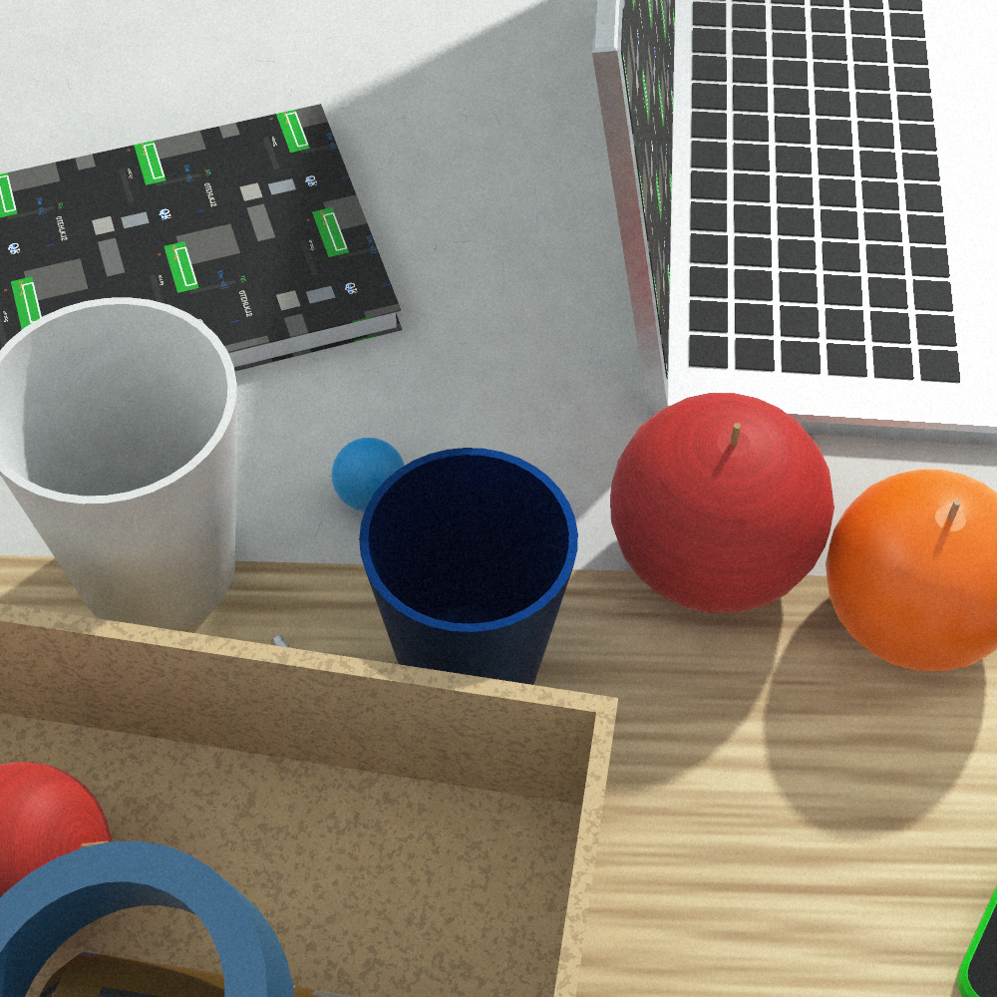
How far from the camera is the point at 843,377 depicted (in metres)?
0.703

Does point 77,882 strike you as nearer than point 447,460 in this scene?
Yes

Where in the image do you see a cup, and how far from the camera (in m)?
(470, 561), 0.628 m

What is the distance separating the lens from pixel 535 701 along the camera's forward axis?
1.793ft

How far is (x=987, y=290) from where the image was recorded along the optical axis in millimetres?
730

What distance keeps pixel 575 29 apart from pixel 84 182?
25.2cm

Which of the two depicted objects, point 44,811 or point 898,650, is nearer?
point 44,811

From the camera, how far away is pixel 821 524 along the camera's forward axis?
0.611 m

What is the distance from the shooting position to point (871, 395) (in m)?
0.698

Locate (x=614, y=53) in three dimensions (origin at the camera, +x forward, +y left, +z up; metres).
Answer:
(0.542, -0.037, 0.141)

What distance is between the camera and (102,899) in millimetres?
511

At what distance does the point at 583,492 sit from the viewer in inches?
26.95

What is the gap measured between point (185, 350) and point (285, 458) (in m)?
0.100

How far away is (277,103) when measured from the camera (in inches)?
31.77

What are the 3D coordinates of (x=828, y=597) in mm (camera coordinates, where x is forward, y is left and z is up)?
(656, -126, -38)

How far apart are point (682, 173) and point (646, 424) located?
0.604 ft

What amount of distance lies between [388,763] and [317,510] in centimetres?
12.1
